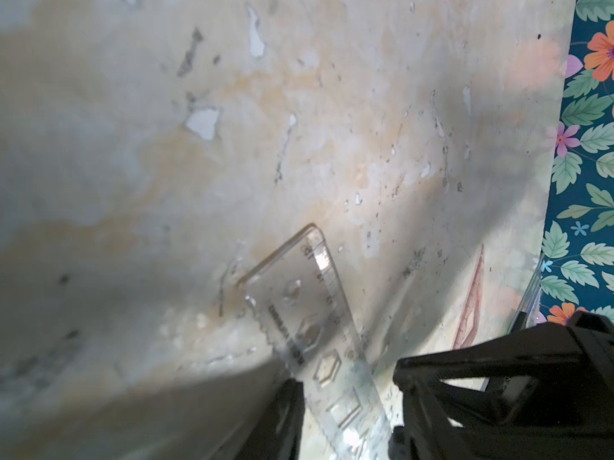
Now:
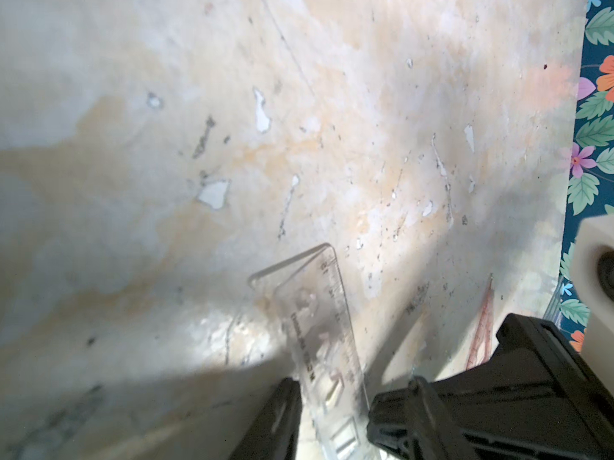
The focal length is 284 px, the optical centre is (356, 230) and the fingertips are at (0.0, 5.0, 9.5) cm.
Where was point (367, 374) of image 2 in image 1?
[364, 336]
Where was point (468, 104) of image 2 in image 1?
[467, 63]
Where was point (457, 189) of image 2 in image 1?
[453, 153]
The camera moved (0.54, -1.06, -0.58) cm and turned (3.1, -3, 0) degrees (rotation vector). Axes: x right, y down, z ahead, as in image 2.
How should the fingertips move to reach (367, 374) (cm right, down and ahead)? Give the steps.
Match in image 1: (364, 336)
Lens distortion: small, but non-square pixels can throw off triangulation
Depth by eye ≈ 12.9 cm
Right of the camera ≈ 0.5 cm
Down from the camera ≈ 6.1 cm
Offset = (right, down, depth) - fingertips = (0.5, 6.1, 12.9) - (0.0, 5.0, 9.5) = (0.5, 1.1, 3.4) cm
Would the fingertips close on that exact spot? no
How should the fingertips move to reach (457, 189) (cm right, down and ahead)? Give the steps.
Match in image 1: (453, 153)
Lens distortion: small, but non-square pixels can throw off triangulation
Depth by eye ≈ 17.4 cm
Right of the camera ≈ 6.2 cm
Down from the camera ≈ -2.3 cm
Offset = (right, down, depth) - fingertips = (6.2, -2.3, 17.4) - (0.0, 5.0, 9.5) = (6.2, -7.3, 7.9) cm
Would the fingertips close on that exact spot? no
